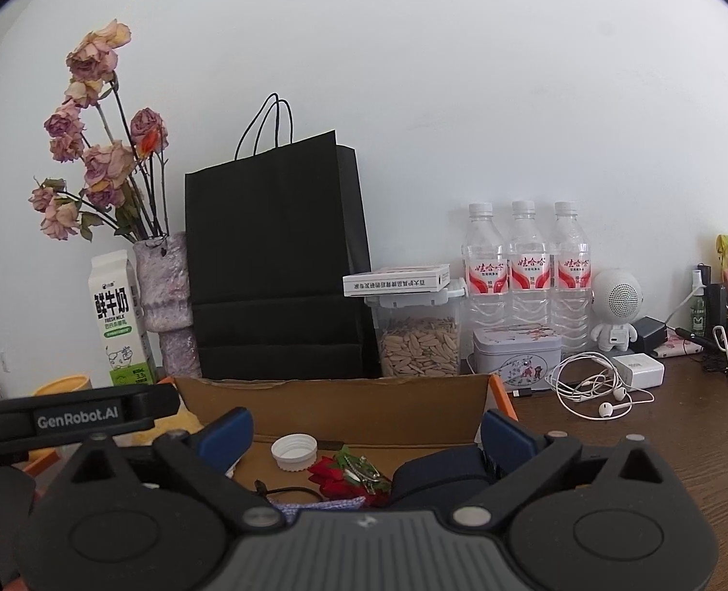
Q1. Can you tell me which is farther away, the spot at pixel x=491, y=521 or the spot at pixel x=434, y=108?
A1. spot at pixel x=434, y=108

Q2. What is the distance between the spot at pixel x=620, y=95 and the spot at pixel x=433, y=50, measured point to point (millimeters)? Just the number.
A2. 319

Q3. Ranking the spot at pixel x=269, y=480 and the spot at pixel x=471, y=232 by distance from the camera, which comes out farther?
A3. spot at pixel x=471, y=232

